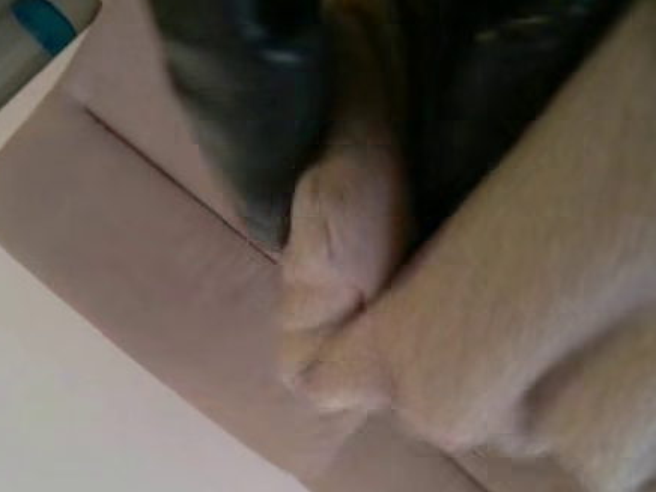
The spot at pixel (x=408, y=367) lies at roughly three inches from the camera.
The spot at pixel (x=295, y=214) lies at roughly three inches from the camera.
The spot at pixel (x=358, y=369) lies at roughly three inches from the camera.
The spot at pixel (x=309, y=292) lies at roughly three inches from the camera.
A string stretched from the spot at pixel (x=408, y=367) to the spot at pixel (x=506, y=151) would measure one inch.
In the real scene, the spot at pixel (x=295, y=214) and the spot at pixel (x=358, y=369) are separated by one inch, point to point.
